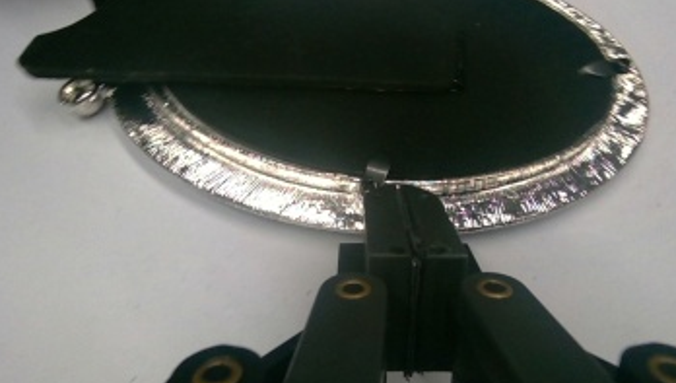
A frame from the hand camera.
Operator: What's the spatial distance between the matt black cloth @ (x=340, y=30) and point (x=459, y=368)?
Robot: Close to 4.4 in.
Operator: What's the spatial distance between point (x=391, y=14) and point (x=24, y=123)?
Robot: Close to 4.9 in.
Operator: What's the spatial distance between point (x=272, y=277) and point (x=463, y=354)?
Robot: Close to 2.2 in.
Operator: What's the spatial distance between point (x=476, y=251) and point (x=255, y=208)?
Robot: Close to 2.1 in.
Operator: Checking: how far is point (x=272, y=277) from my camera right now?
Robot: Approximately 4.3 in.
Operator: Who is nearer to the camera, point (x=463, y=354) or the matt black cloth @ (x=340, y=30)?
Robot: The closer one is point (x=463, y=354).
